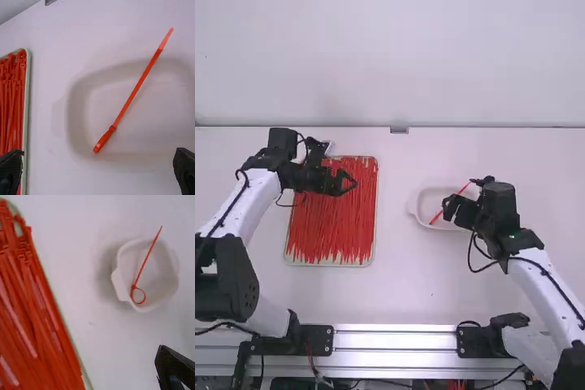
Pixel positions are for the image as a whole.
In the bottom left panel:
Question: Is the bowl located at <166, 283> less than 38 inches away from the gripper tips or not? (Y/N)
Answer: Y

